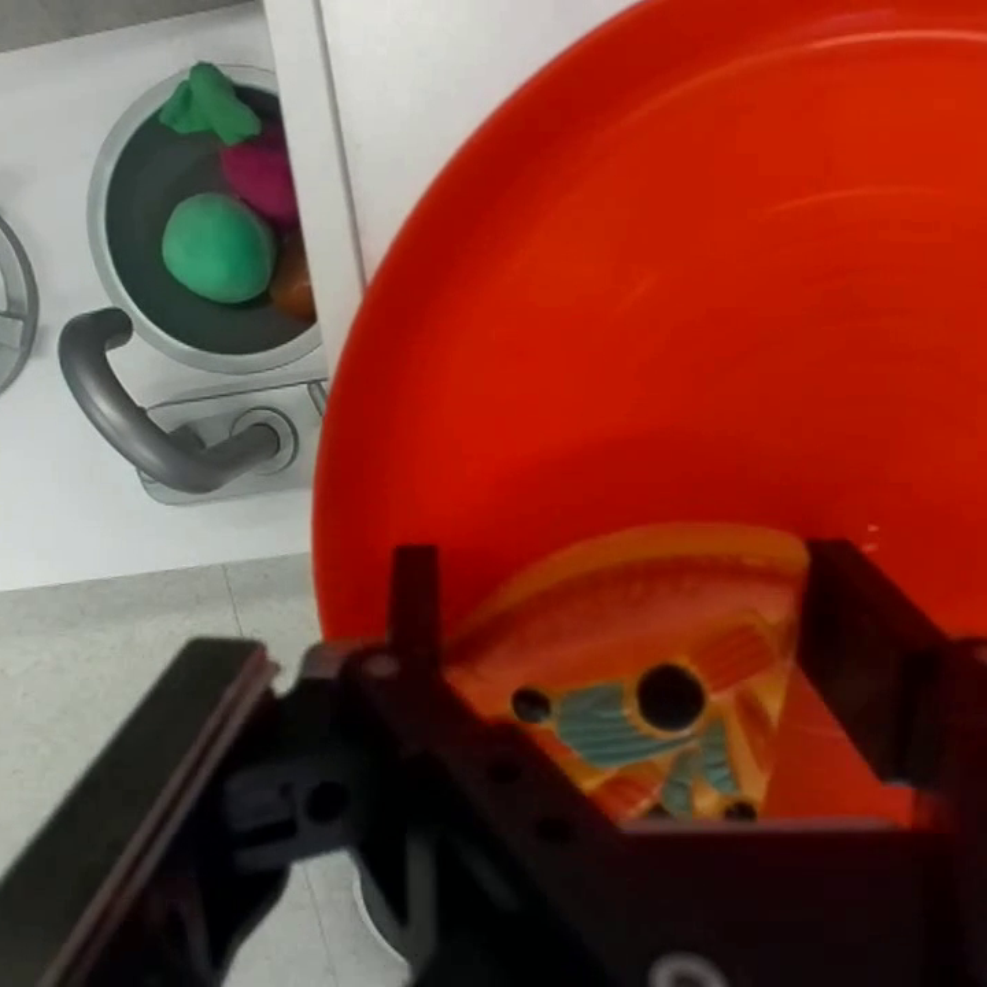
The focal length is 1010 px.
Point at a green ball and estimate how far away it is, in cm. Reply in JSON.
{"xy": [218, 247], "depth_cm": 57.5}
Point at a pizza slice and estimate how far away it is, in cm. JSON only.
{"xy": [649, 644], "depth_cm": 16.8}
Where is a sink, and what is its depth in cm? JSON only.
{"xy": [136, 204], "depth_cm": 57.4}
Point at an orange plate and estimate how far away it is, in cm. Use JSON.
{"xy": [809, 303], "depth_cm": 16.6}
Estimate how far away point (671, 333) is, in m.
0.171
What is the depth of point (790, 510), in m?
0.177
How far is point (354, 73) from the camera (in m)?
0.173
